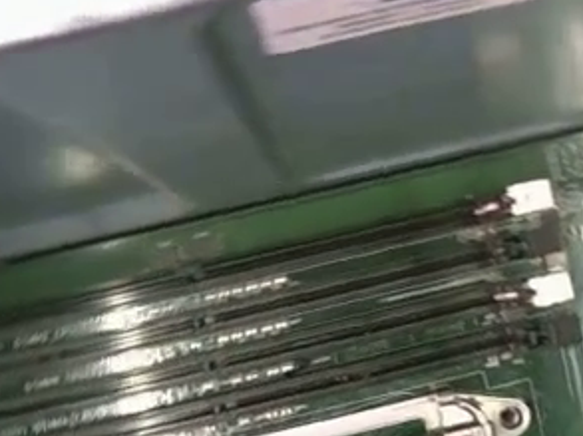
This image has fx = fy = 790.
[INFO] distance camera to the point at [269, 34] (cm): 8.5
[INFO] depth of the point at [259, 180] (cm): 17.1
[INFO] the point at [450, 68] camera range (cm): 11.4
